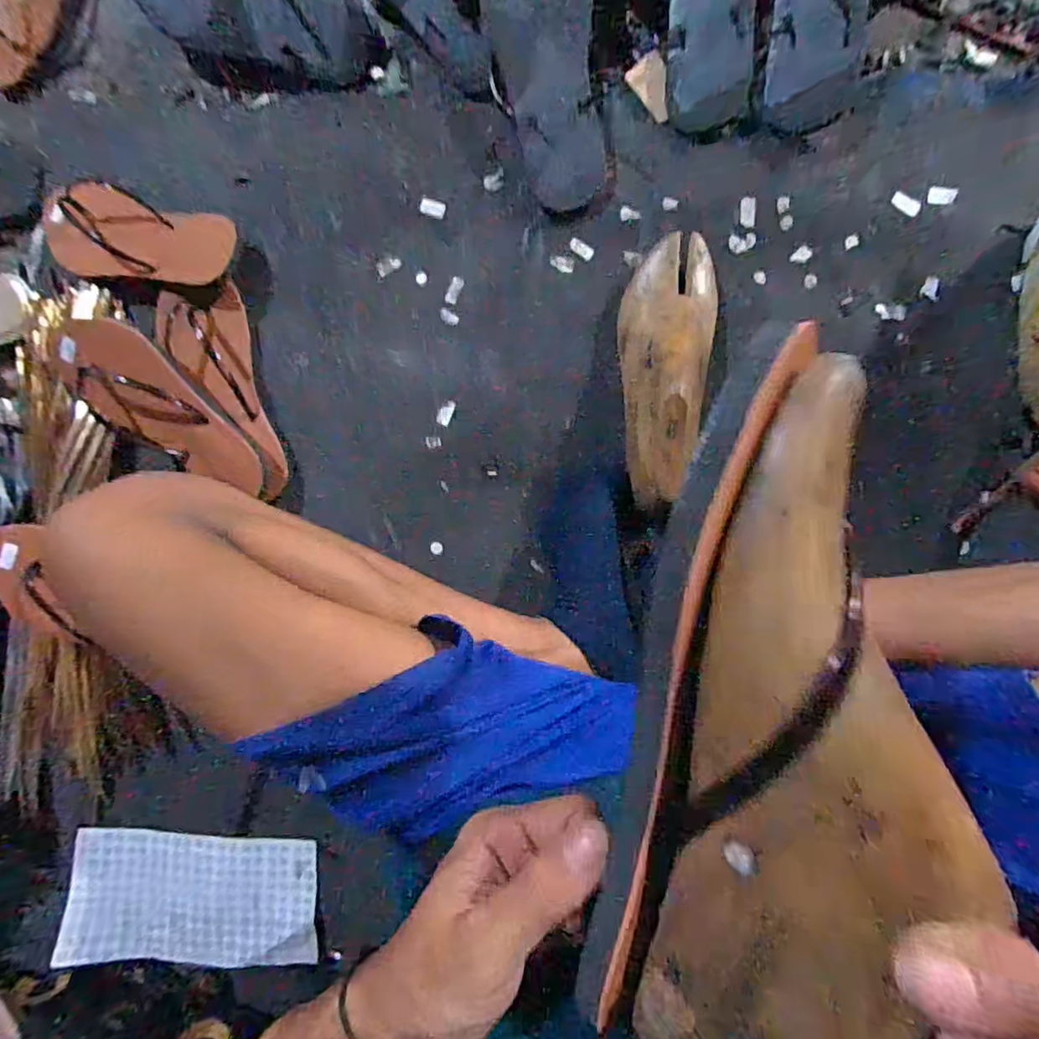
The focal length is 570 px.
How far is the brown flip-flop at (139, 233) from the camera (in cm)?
54.6
